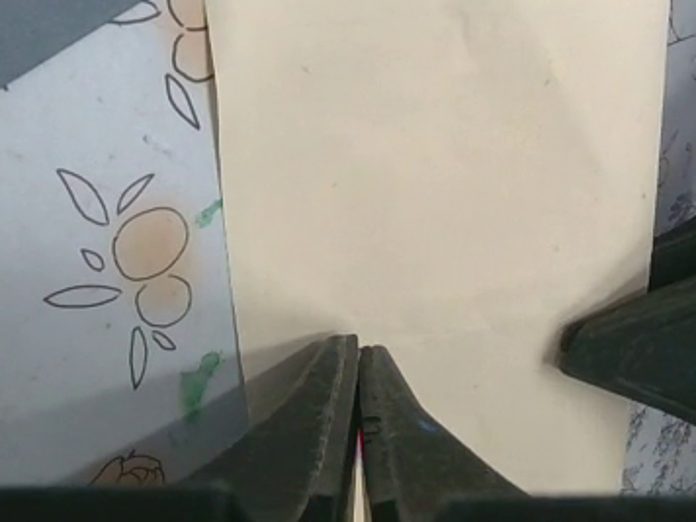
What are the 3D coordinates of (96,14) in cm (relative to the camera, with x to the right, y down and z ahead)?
(-3.4, -3.3, 10.3)

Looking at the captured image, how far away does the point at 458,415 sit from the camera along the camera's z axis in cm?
17.4

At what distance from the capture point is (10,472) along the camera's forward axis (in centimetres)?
11.0

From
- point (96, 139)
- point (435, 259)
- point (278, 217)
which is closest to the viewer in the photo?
point (96, 139)

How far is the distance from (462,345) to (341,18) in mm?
75

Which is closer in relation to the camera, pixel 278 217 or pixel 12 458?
pixel 12 458

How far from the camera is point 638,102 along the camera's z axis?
167 millimetres

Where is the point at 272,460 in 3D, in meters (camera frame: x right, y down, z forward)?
(-0.008, 0.022, 0.086)

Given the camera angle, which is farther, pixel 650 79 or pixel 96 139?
pixel 650 79

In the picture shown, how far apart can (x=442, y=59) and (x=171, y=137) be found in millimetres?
55

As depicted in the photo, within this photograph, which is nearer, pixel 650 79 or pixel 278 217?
pixel 278 217

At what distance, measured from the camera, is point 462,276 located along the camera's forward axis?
0.16 metres

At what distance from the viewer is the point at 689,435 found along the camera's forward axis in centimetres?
31.0

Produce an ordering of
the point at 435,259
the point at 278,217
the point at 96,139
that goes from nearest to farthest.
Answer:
the point at 96,139 < the point at 278,217 < the point at 435,259

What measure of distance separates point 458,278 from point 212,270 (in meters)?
0.06

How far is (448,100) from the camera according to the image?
145 millimetres

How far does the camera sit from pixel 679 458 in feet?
1.01

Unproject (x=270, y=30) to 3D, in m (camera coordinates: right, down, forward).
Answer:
(-0.012, -0.036, 0.121)

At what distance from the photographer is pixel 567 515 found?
32mm

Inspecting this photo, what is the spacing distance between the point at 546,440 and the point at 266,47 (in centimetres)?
12.2

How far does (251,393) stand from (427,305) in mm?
42

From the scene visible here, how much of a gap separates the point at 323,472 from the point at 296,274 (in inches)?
2.29

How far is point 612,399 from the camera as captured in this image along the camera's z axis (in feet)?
0.65
